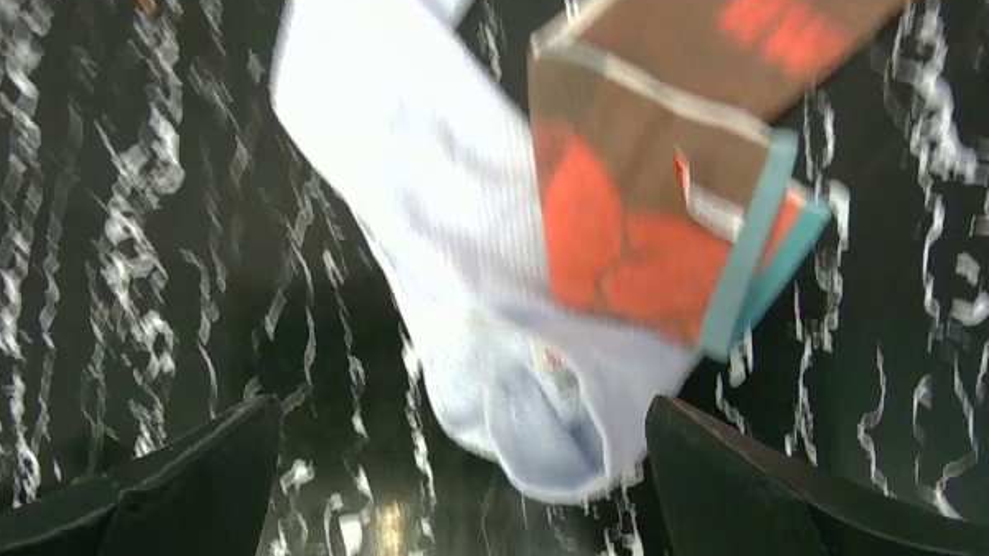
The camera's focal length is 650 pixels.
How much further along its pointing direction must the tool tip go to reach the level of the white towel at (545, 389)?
Approximately 10.9 centimetres
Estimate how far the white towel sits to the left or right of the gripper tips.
Right by 4.2 centimetres
